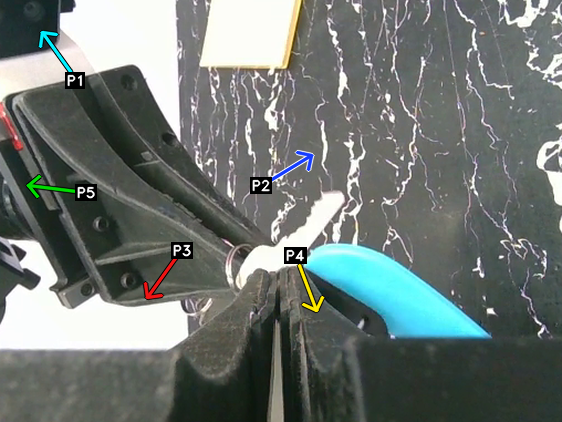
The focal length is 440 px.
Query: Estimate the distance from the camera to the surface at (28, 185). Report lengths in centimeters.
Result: 19.3
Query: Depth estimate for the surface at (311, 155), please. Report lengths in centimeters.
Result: 50.4
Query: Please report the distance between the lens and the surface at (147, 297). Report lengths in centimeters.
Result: 19.6
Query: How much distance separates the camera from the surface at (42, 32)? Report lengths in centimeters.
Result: 19.6
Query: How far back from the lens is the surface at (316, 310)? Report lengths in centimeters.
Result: 10.2
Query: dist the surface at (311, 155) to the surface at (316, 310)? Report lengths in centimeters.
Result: 41.2
